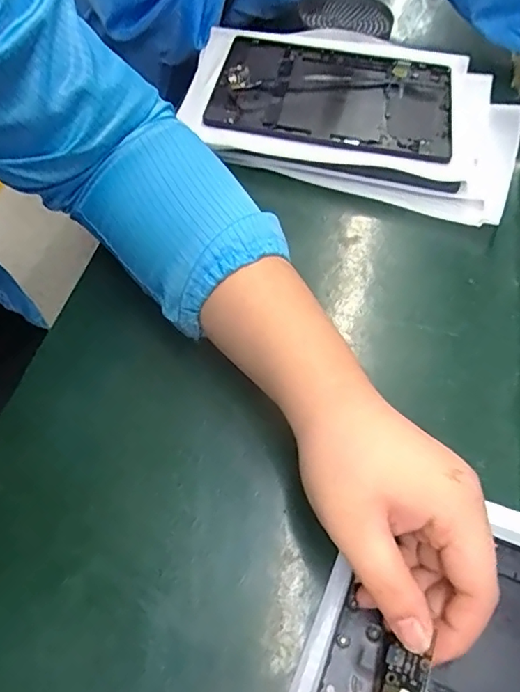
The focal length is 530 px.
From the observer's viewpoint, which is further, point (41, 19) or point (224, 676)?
point (41, 19)

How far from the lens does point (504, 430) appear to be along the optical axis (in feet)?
1.199

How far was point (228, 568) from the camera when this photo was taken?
0.315 metres

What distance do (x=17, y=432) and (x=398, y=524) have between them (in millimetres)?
255

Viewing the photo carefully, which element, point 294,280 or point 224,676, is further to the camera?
point 294,280

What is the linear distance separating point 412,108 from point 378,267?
202 millimetres

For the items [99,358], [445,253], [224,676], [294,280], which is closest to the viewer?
[224,676]

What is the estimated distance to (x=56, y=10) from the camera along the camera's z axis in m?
0.335

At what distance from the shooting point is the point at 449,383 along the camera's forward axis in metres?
0.384

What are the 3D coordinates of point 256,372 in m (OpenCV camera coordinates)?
(-0.002, 0.017, 0.334)

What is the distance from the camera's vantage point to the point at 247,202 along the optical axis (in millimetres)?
395

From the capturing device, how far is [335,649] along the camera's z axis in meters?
0.292

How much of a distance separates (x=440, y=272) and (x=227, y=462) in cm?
24.8

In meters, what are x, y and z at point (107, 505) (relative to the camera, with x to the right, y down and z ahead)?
(-0.097, 0.102, 0.336)

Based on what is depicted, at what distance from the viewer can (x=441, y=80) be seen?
1.839 ft

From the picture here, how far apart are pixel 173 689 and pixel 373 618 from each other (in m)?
0.115

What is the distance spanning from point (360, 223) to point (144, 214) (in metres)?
0.199

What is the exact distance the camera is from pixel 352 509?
10.42 inches

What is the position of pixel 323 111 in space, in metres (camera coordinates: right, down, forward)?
(0.064, -0.237, 0.530)

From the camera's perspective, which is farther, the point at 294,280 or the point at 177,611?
the point at 294,280

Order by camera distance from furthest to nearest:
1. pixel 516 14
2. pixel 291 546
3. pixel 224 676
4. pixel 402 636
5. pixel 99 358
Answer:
pixel 516 14, pixel 99 358, pixel 291 546, pixel 224 676, pixel 402 636

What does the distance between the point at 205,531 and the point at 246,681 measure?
83mm

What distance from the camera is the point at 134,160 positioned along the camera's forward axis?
387 mm
